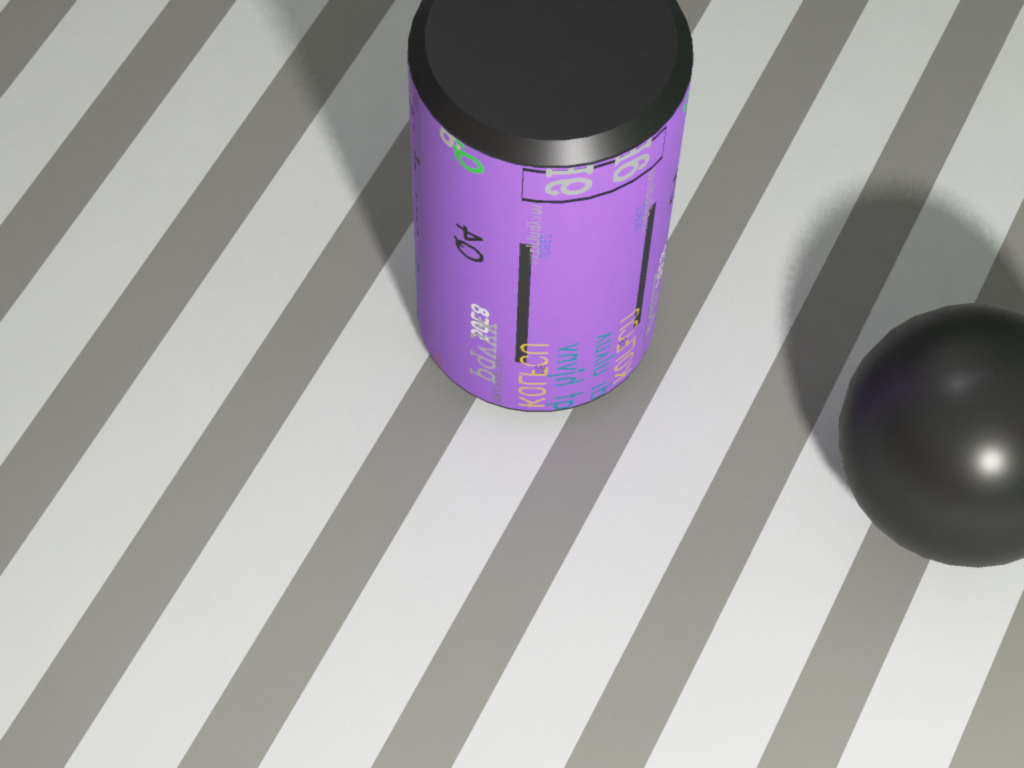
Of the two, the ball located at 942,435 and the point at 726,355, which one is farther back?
point at 726,355
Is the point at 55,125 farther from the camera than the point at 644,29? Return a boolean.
True
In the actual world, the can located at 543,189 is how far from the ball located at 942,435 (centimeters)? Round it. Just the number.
11
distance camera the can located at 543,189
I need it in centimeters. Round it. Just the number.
49
